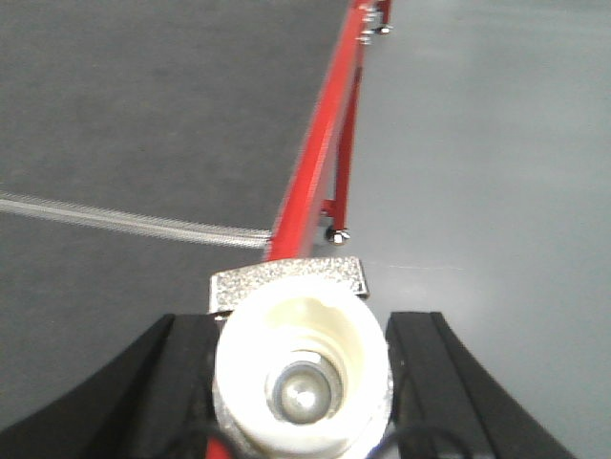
How far away does the conveyor seen at x=144, y=115 sit from the point where this was shot? No need to be exact.
About 72cm
Need the farther of the valve seen at x=301, y=367 and the spot at x=335, y=120 from the camera.
The spot at x=335, y=120
At what distance from the camera does the spot at x=536, y=71 appear? No need to be exact.
About 225cm
